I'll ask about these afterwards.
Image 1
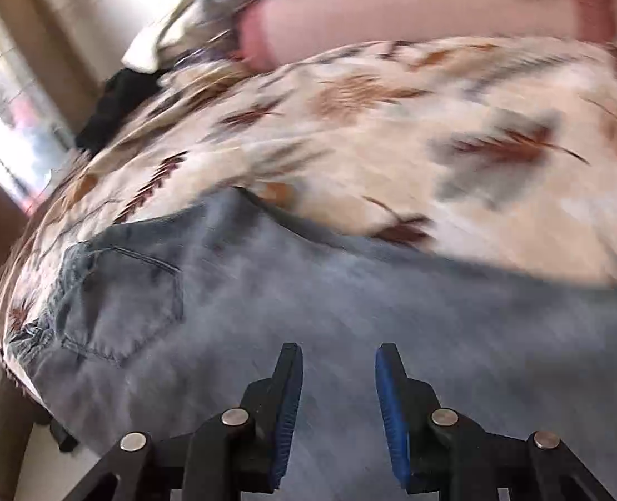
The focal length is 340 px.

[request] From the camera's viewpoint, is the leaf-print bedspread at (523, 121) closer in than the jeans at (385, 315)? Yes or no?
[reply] No
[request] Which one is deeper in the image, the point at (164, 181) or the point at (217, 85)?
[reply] The point at (217, 85)
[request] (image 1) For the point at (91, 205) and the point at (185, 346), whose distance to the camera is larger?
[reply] The point at (91, 205)
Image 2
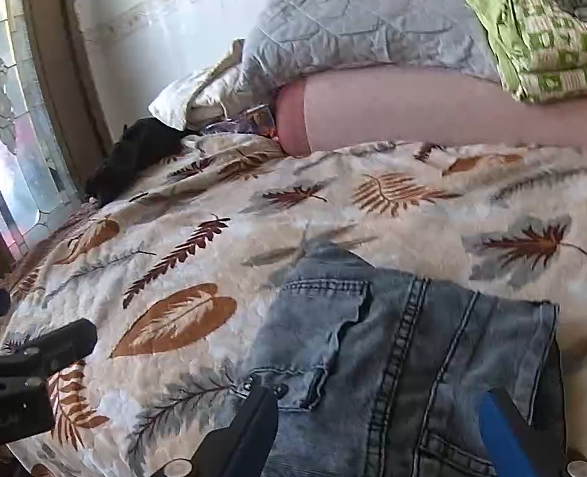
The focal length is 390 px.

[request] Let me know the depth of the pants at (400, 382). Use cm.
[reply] 22.4 cm
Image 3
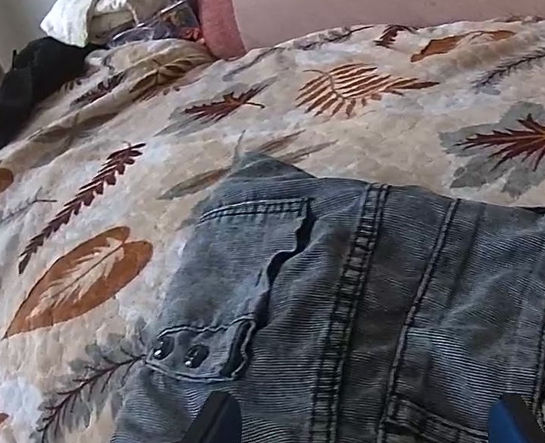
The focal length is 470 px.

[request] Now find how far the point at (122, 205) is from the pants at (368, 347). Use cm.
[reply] 35.0 cm
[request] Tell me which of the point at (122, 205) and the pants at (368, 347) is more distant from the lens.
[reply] The point at (122, 205)
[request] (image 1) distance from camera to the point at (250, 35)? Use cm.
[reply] 66.8 cm
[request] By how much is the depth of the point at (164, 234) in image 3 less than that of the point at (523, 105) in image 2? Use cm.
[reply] 20.8 cm
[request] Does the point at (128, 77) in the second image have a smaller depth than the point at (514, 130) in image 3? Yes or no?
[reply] No
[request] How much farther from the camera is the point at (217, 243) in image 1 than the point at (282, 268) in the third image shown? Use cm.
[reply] 4.7 cm
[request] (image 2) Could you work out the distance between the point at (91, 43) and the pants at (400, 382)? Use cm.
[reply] 163.8 cm
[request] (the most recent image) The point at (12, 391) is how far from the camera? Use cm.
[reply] 32.8 cm
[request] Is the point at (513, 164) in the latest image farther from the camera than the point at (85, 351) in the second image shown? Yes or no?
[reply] Yes
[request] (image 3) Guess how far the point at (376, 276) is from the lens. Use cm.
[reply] 22.8 cm
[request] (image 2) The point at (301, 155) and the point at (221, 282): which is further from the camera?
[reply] The point at (301, 155)
